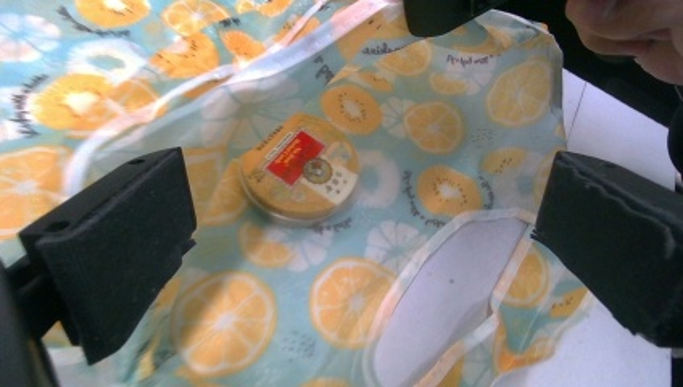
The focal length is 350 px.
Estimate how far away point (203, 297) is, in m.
0.18
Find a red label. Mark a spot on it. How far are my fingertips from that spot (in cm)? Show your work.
Where the fingertips would meet: pixel (356, 178), depth ≈ 10.8 cm
Red label: pixel (300, 166), depth ≈ 20.3 cm
Forward = object depth - fingertip depth = 20.3 - 10.8 = 9.5 cm
Right of the fingertips ≈ -2.8 cm
Down from the fingertips ≈ -1.1 cm
Straight-line distance = √(forward² + right² + down²) = √(9.5² + (-2.8)² + (-1.1)²) = 10.0 cm
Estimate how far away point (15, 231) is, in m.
0.17
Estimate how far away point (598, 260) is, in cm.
7.1
